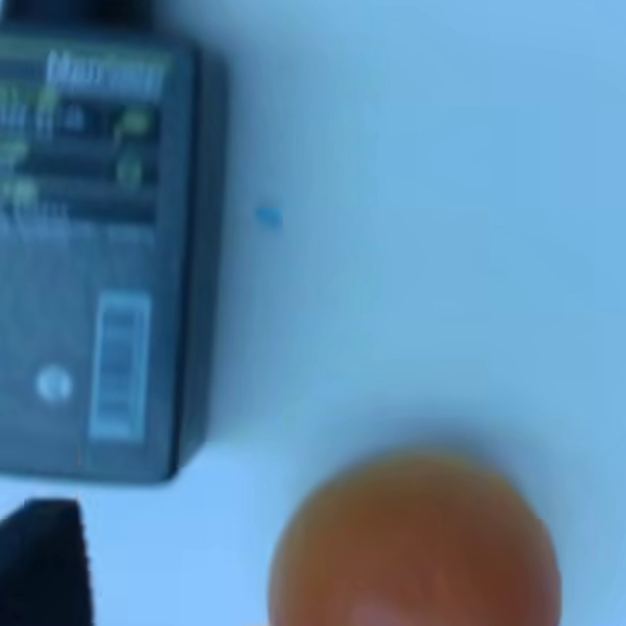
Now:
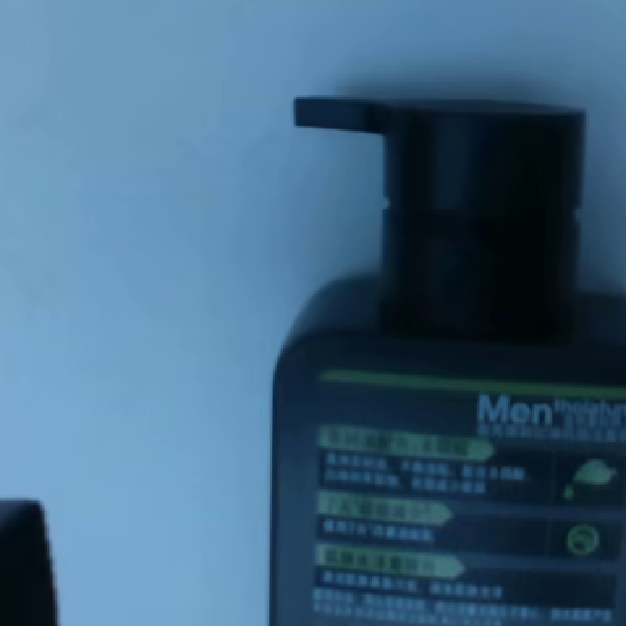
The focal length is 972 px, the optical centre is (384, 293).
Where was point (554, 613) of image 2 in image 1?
[109, 230]
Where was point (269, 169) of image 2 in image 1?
out of view
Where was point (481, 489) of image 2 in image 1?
[50, 130]
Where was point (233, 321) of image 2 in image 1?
out of view
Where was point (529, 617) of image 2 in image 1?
[90, 233]
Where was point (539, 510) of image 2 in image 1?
[94, 146]
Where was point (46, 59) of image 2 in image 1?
out of view
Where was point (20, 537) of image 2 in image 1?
on the gripper
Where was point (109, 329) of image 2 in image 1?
out of view
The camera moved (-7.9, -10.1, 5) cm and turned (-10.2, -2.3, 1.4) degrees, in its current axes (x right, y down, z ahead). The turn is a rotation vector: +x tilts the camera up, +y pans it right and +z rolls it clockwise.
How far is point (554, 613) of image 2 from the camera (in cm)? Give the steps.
Same point in image 1: (109, 230)
Lens distortion: small
Without the rotation = (109, 230) rotated by (10.2, 2.3, -1.4) degrees = (140, 60)
Shift in y = 60 - 613 = -553 px
Pixels from centre = 60 - 293 = -233 px
Depth = (focal length * move down - pixels from centre * move ahead) / shift = (972 * (-10.1) - (-233) * 5) / (-553) = (-9817.2 - (-1165)) / (-553) = -8652.2 / (-553) = 15.6 cm
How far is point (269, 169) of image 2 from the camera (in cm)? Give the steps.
Same point in image 1: out of view, so can't triangulate
Depth ≈ 18.1 cm
